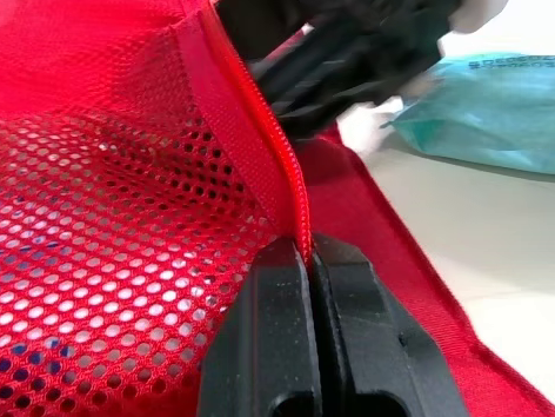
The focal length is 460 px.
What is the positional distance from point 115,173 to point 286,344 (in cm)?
10.8

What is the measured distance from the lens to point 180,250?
4.68 inches

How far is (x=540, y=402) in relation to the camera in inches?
4.50

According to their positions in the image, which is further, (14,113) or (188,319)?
(14,113)

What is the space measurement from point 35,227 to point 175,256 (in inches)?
1.89

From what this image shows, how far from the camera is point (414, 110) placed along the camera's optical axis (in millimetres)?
203

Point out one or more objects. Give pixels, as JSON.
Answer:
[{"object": "red mesh first-aid pouch", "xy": [59, 194]}]

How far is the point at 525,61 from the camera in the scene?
230 millimetres

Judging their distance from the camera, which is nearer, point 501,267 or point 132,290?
point 132,290

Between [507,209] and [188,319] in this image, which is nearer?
[188,319]

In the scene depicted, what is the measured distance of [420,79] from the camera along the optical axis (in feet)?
0.601

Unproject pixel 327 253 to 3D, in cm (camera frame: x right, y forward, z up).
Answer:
(0.9, 7.9, -0.8)

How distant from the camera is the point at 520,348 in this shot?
129 mm

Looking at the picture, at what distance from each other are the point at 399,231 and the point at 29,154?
13.4 centimetres

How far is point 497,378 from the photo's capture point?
12.1cm

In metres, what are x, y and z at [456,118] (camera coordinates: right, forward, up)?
(0.079, 0.203, 0.039)

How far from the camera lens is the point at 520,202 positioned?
0.587 feet

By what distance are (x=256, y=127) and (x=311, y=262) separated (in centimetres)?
4.1
